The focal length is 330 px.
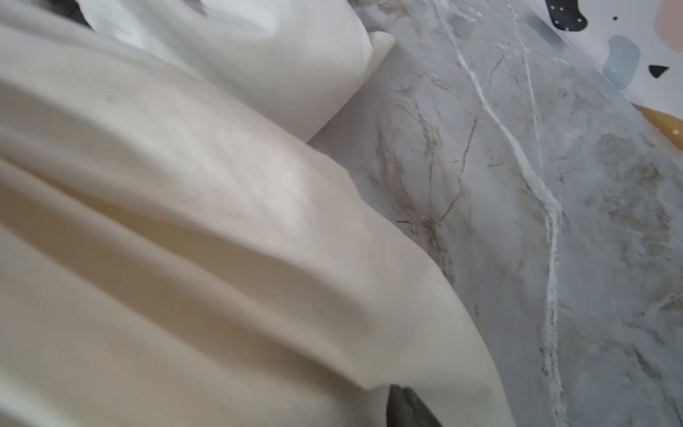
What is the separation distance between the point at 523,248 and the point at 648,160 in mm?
140

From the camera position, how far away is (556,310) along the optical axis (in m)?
0.248

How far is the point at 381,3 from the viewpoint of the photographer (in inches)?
11.82

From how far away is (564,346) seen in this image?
0.791 ft

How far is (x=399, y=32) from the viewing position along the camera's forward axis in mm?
294

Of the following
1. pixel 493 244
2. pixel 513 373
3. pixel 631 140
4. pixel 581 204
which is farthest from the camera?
pixel 631 140

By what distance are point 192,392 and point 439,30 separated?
1.027ft

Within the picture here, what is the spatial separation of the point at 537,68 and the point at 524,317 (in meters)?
0.199

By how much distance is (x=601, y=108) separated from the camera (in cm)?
30.8

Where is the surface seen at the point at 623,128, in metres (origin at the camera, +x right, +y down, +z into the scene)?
(0.231, -0.066, 0.305)

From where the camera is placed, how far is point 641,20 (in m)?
0.305

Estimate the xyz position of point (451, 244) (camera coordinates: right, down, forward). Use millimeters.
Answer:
(76, 21, 247)

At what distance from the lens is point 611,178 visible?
0.946 feet

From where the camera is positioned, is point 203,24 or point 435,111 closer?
point 203,24

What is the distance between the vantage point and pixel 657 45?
30.7 centimetres

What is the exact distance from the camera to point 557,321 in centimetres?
24.6

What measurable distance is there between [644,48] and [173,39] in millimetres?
376

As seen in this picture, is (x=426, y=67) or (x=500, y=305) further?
(x=426, y=67)

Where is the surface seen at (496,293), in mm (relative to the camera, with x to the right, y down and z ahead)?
(105, 52, 243)

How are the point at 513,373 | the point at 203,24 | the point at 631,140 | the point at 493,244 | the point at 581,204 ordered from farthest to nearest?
the point at 631,140 > the point at 581,204 > the point at 493,244 > the point at 513,373 > the point at 203,24

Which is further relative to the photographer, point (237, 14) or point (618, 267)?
point (618, 267)

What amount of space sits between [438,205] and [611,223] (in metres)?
0.134

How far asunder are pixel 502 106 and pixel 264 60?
8.26 inches
